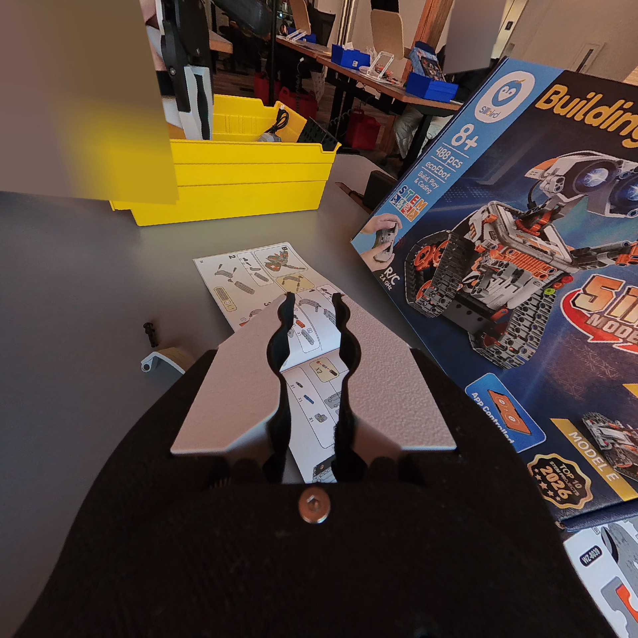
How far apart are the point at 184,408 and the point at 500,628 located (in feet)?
0.24

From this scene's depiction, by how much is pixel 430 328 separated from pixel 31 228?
1.444 feet

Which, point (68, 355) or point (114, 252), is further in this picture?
point (114, 252)

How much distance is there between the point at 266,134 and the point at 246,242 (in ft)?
0.78

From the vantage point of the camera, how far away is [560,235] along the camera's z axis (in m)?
0.19

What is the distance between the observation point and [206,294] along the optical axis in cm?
28.1

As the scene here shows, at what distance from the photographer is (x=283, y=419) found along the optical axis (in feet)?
0.25

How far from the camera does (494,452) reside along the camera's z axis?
0.06 metres

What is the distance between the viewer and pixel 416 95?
5.878 feet

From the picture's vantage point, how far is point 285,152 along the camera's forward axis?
0.35 metres

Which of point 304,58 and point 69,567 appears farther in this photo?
point 304,58

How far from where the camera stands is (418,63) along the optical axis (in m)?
1.75

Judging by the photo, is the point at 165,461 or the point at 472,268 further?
the point at 472,268

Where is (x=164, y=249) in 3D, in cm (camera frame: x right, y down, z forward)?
(-18.1, -8.2, 31.5)

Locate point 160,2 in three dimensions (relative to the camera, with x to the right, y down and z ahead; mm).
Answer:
(-151, -303, 256)

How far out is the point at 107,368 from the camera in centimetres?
21.0

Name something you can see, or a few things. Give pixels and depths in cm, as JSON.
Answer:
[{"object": "paper instruction sheet", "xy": [262, 272], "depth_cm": 31.6}, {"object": "grey table", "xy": [86, 276], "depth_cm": 26.7}, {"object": "small black pin", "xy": [151, 333], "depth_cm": 23.2}, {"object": "large printed toy box", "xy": [511, 259], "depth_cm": 21.3}, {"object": "yellow bin", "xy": [235, 179], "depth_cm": 34.3}]

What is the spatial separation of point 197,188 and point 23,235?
0.19m
